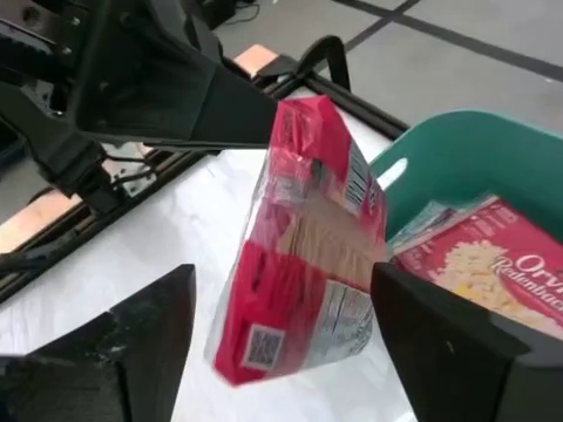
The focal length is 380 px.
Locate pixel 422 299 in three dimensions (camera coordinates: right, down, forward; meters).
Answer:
(0.030, 0.019, 0.083)

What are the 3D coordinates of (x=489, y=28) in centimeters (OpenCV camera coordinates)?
(91.5, -80.8, 176.9)

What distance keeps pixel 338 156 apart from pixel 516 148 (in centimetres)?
27.5

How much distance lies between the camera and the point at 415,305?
0.280ft

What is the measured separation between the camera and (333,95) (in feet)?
1.87

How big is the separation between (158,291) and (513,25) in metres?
2.11

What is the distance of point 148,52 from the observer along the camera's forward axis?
0.13 metres

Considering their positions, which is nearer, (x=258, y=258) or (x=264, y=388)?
(x=258, y=258)

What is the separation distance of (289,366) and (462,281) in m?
0.24

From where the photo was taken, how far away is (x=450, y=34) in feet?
5.96

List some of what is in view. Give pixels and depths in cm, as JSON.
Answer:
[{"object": "basket", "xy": [479, 152], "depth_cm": 36.5}]

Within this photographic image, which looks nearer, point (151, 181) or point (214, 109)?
point (214, 109)

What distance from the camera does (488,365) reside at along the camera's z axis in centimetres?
6.5

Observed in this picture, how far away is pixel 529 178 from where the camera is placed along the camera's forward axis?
0.34 m

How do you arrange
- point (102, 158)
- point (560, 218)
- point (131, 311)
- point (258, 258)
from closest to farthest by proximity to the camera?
point (131, 311) → point (258, 258) → point (560, 218) → point (102, 158)

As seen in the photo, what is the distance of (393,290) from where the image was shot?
94 mm

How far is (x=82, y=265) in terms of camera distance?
20.86 inches
